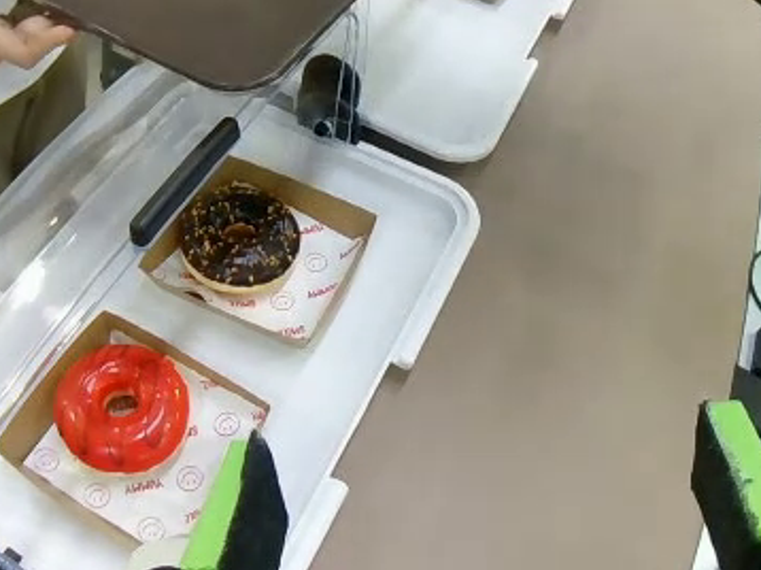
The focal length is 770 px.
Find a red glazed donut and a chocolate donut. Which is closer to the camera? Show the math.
Red glazed donut: at (113, 439), depth ≈ 45.5 cm
Chocolate donut: at (237, 232), depth ≈ 57.2 cm
Depths: 45.5 < 57.2
Closer: red glazed donut
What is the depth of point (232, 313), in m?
0.542
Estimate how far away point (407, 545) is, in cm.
48.5
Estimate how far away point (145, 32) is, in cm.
47.3
